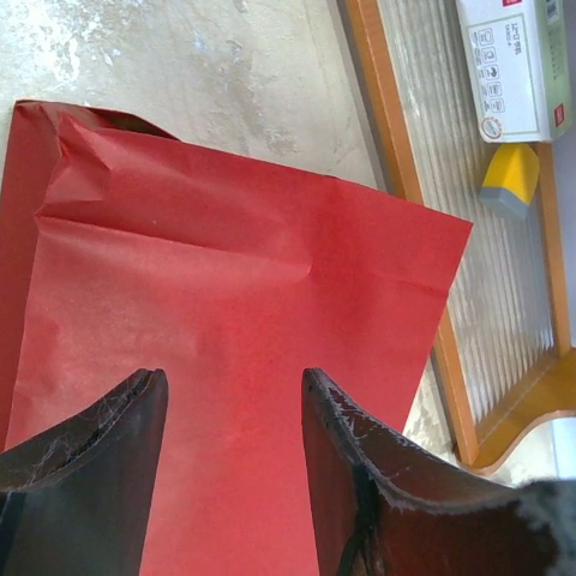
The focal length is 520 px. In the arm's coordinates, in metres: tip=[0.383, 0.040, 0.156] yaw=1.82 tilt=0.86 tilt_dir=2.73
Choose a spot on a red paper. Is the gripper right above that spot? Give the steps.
Red paper: at (203, 263)
Going straight down, the gripper lands at: (141, 327)
Error right in the image ≈ 0.025 m
Error up in the image ≈ 0.025 m
Image right, in the arm's axes = (cos(yaw), sin(yaw)) = (cos(1.82), sin(1.82)) = (-0.247, 0.969)
Image up, in the arm's axes = (-sin(yaw), cos(yaw)) = (-0.969, -0.247)
Move = error right · image right + error up · image up = 0.025 · (-0.247, 0.969) + 0.025 · (-0.969, -0.247) = (-0.030, 0.018) m
New position = tip + move = (0.383, 0.040) + (-0.030, 0.018) = (0.353, 0.058) m
Length of the move = √((-0.030)² + 0.018²) = 0.035 m
Lined up (within 0.02 m)? 0.035 ≥ 0.02, so no
